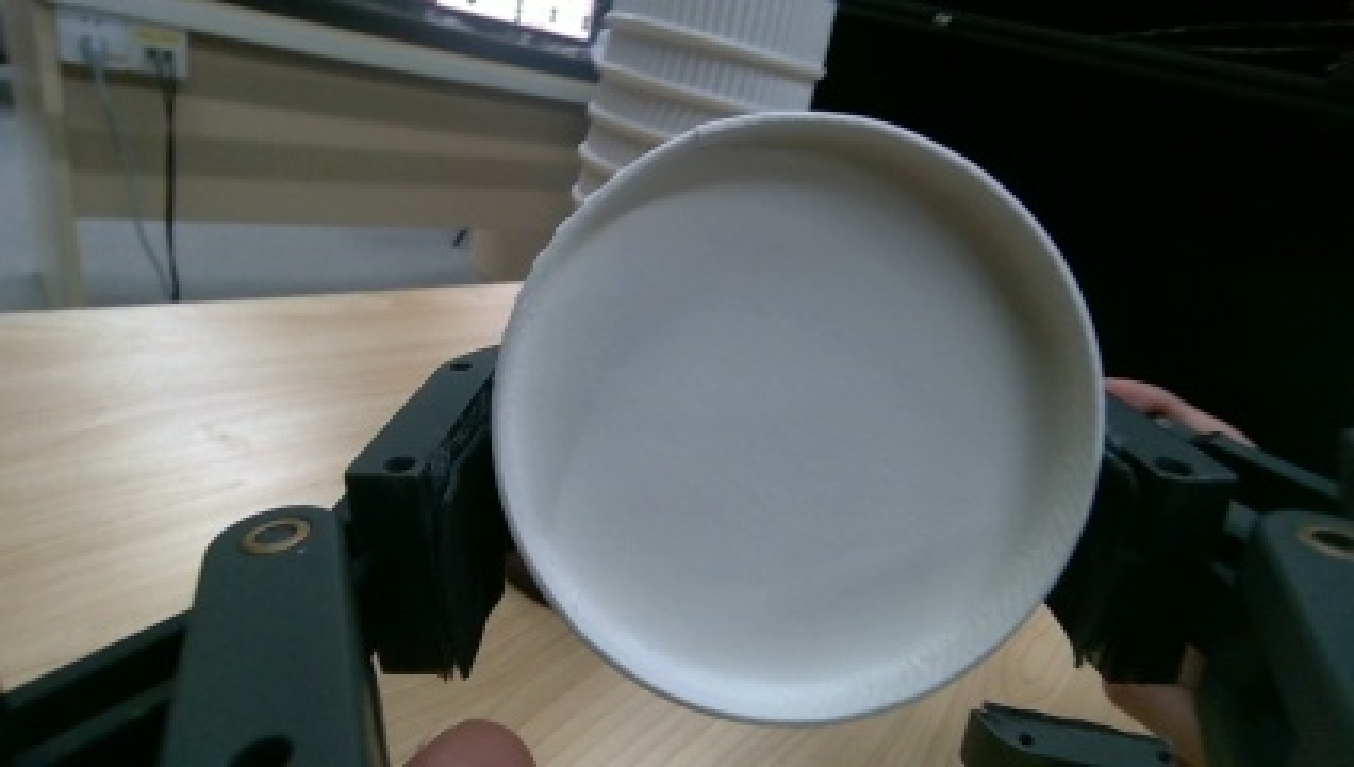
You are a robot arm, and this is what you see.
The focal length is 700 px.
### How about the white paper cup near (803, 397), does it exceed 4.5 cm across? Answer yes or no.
yes

